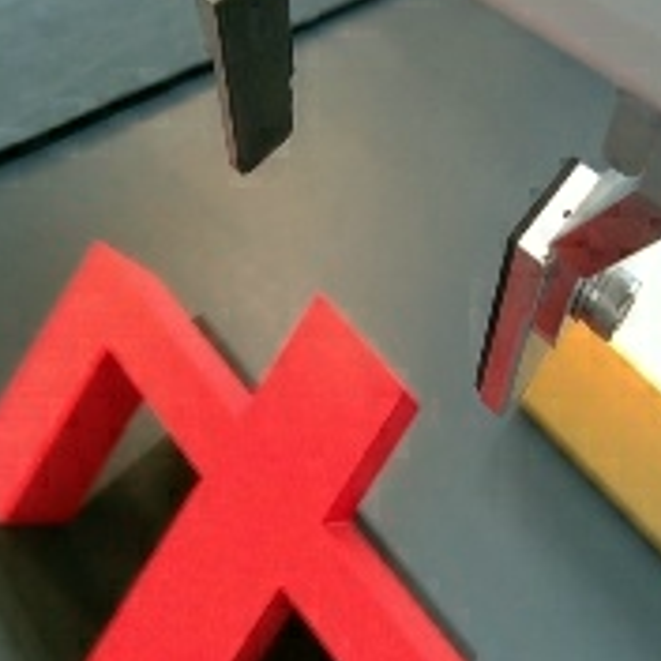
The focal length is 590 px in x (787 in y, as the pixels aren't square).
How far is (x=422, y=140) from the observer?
14.48 inches

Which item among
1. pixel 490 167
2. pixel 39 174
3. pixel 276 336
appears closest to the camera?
pixel 276 336

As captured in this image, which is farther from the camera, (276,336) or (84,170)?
(84,170)

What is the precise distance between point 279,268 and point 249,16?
0.147 metres

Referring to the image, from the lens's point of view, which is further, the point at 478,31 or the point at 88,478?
the point at 478,31

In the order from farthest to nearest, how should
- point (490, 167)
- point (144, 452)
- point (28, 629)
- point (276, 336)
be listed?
point (490, 167), point (276, 336), point (144, 452), point (28, 629)

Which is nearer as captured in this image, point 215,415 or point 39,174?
point 215,415

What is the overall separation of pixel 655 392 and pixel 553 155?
0.655 feet

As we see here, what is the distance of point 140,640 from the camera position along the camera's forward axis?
0.151 meters

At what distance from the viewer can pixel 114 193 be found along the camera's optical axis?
292 mm

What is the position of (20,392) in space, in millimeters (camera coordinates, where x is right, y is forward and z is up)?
(-92, 174, -14)

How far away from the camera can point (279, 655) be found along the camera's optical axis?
188 mm

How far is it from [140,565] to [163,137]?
18.9 centimetres

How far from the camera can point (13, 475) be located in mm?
171

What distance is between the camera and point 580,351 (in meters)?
0.238

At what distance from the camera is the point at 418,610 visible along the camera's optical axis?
0.155m

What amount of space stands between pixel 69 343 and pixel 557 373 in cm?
19.1

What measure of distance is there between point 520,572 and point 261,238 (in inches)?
6.60

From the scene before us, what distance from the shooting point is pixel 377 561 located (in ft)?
0.517

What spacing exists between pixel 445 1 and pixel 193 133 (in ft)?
0.818

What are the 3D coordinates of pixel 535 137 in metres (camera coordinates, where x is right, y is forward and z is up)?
(0.138, 0.397, 0.098)

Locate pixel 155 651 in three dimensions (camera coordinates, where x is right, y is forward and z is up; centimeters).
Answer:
(-4.5, 14.9, -6.3)

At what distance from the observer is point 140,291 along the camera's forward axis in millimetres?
169
